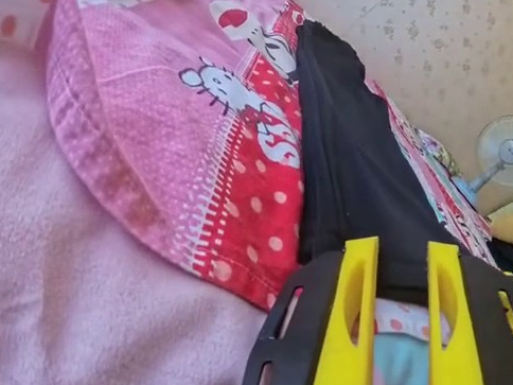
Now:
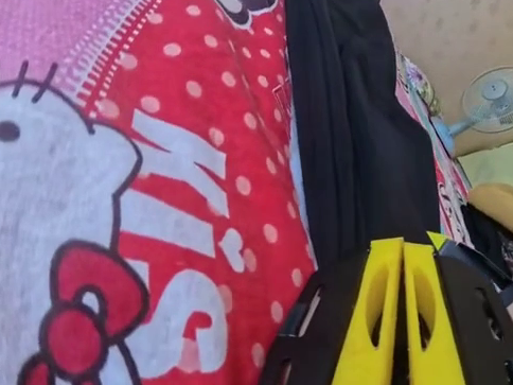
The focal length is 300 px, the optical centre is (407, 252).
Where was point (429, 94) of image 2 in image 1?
[446, 158]
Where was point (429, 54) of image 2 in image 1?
[439, 124]
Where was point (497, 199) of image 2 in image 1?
out of view
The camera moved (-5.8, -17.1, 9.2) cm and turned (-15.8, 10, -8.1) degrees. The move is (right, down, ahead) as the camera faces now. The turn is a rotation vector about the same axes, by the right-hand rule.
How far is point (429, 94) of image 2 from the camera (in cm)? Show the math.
In image 1: (446, 158)
Lens distortion: too large to triangulate
Estimated depth ≈ 145.5 cm
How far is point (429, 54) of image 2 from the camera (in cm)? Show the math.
In image 1: (439, 124)
Lens distortion: too large to triangulate
Estimated depth ≈ 140.6 cm
